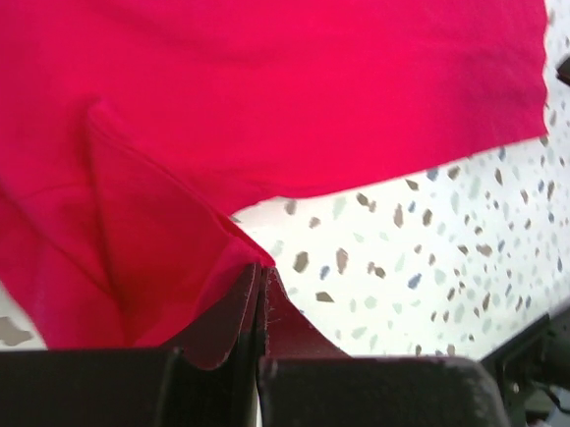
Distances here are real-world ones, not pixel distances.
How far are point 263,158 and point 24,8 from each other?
149 mm

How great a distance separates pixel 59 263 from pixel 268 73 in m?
0.170

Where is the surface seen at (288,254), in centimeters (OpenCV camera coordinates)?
(0.3, 3.0, 27.8)

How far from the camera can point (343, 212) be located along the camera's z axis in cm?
30.3

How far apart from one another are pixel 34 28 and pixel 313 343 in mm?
203

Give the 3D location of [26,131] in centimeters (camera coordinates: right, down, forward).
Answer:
(-12.7, -4.0, 18.4)

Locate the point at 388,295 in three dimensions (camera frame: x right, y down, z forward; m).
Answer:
(0.091, 0.073, 0.338)

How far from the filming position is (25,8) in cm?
18.0

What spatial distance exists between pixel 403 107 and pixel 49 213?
0.901ft

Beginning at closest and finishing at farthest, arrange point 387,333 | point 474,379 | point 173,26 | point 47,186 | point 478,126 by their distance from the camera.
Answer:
point 474,379 < point 47,186 < point 173,26 < point 387,333 < point 478,126

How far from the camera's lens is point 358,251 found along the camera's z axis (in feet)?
1.033

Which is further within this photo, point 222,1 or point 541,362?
point 541,362

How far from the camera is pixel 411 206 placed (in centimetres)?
34.5

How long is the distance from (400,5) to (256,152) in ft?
0.610

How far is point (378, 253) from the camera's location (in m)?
0.328

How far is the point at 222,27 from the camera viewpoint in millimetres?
234

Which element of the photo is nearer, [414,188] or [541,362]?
[414,188]

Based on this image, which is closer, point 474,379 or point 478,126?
point 474,379

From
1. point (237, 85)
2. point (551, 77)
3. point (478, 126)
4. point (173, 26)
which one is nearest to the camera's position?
point (173, 26)

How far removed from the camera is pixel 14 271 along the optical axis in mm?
186

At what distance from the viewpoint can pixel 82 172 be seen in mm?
198

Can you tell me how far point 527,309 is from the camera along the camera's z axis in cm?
47.7

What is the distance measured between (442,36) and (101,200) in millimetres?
323
